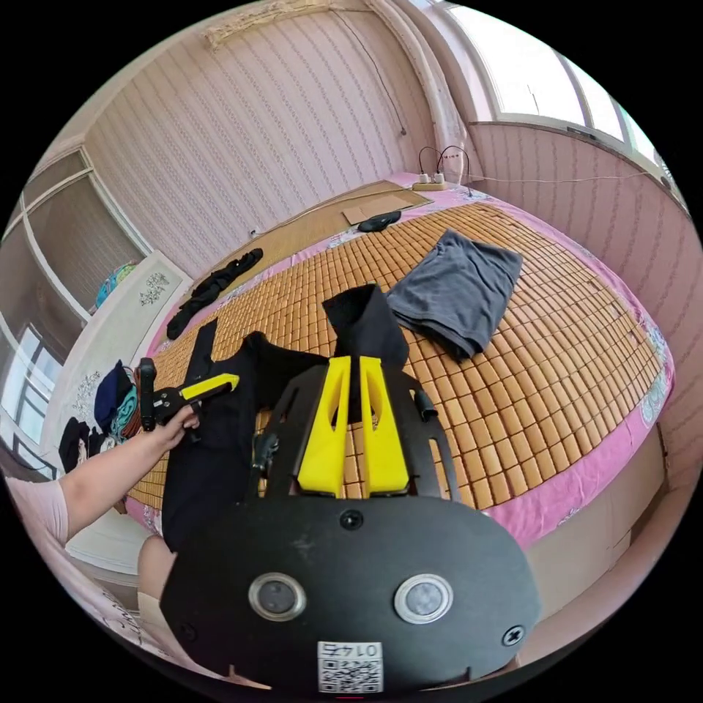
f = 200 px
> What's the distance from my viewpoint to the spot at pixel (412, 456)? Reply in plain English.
The range from the camera to the spot at pixel (412, 456) is 0.065 m.
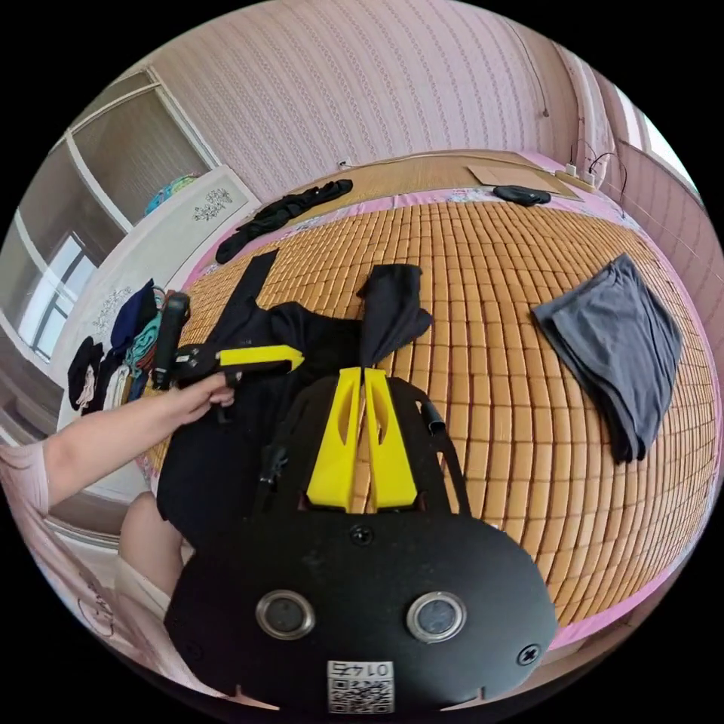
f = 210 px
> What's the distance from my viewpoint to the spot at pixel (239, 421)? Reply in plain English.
The range from the camera to the spot at pixel (239, 421) is 0.309 m.
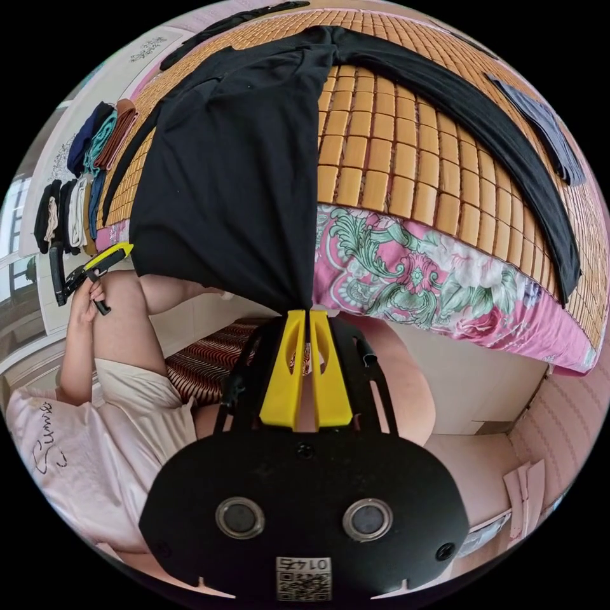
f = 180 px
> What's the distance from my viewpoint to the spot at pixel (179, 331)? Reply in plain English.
The range from the camera to the spot at pixel (179, 331) is 1.110 m.
